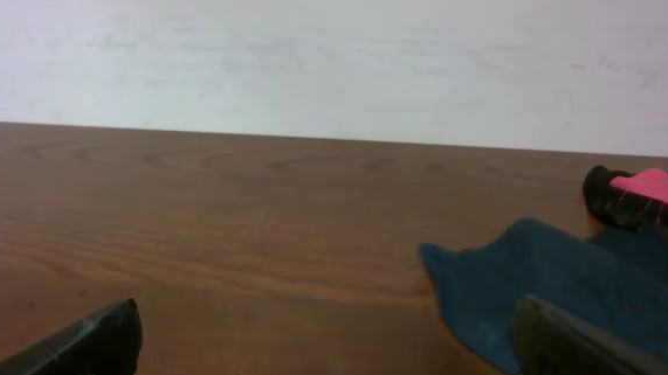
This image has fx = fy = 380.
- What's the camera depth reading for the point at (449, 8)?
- About 50.9 cm.
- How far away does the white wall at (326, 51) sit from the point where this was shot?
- About 55.0 cm.
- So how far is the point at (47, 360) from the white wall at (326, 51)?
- About 53.9 cm.
